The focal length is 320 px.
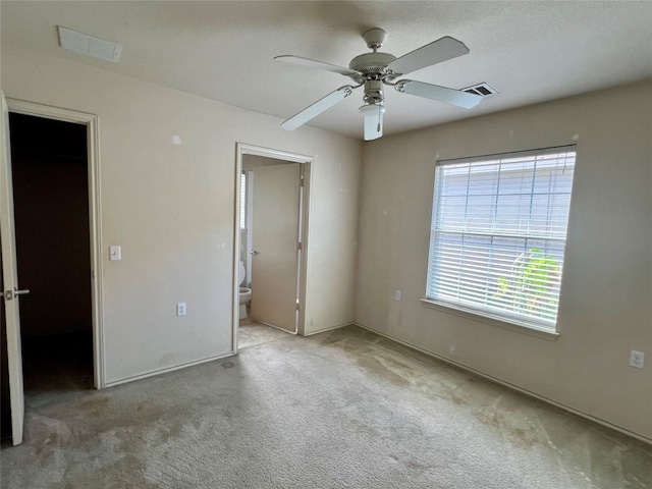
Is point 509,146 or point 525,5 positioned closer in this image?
point 525,5

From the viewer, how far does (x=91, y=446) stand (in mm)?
1887

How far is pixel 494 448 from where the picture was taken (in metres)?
2.00

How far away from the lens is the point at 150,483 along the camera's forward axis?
165cm

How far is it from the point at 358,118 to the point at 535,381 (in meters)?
2.80

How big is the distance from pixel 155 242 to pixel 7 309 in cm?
100

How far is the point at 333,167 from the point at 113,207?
7.46 feet

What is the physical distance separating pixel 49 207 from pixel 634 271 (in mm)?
5243

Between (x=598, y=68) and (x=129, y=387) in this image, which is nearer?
(x=598, y=68)

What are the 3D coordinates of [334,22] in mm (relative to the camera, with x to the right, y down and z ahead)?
(44, -1128, 1632)

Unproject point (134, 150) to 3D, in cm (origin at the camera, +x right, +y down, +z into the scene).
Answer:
(-149, -73, 250)

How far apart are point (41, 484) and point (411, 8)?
9.70ft

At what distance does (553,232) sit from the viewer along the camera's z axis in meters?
2.54

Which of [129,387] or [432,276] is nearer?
[129,387]

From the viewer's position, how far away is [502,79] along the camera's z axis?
7.23 ft

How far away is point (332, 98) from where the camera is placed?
69.8 inches

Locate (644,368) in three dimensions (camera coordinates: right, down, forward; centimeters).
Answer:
(212, 83, 214)

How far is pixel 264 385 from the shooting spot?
2639mm

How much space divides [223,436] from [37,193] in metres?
3.25

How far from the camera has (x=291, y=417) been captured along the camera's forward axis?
224 centimetres

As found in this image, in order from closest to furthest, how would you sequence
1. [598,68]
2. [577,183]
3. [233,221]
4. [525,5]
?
1. [525,5]
2. [598,68]
3. [577,183]
4. [233,221]

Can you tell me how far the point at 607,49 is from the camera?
1.77m

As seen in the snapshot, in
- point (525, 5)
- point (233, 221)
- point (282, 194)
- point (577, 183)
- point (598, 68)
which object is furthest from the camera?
point (282, 194)
